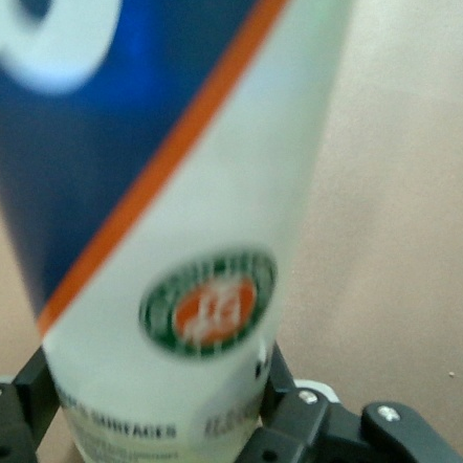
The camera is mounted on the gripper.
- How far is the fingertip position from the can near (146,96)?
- About 13.1 centimetres
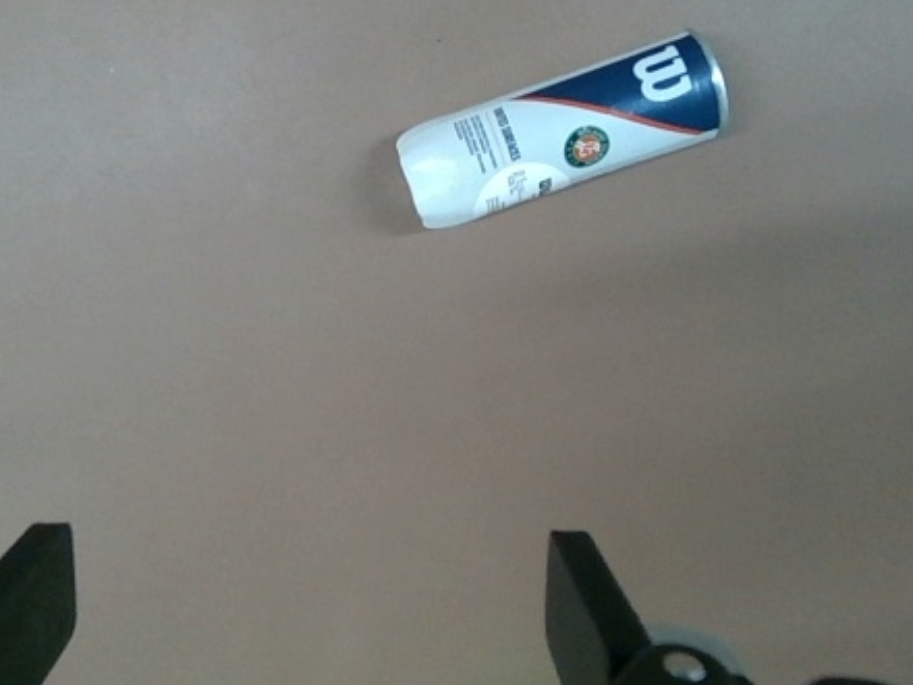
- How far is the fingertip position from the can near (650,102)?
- About 43.7 centimetres
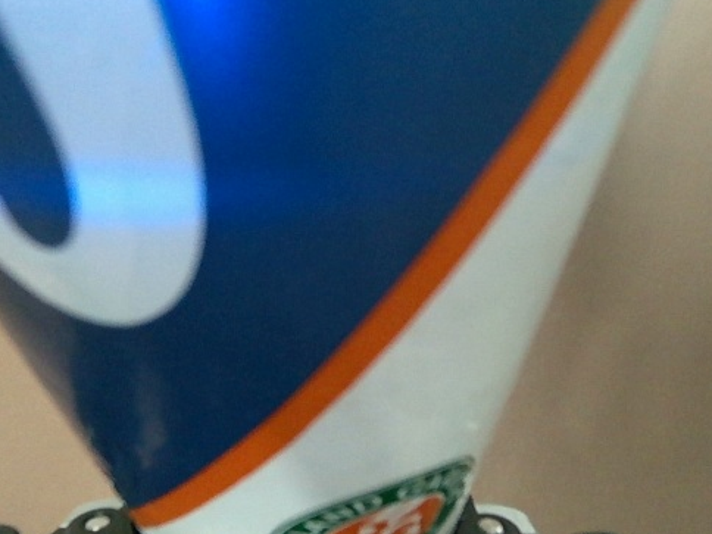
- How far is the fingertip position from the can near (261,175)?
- About 13.2 centimetres
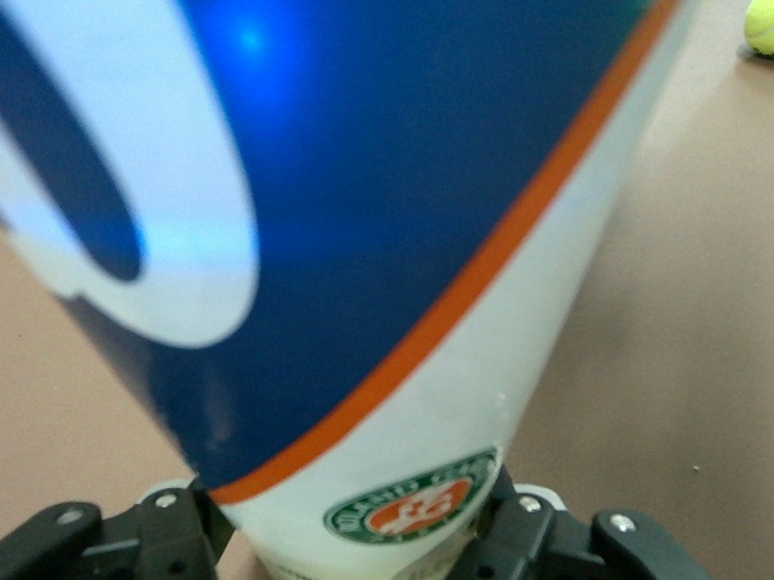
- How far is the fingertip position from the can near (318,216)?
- About 13.5 centimetres
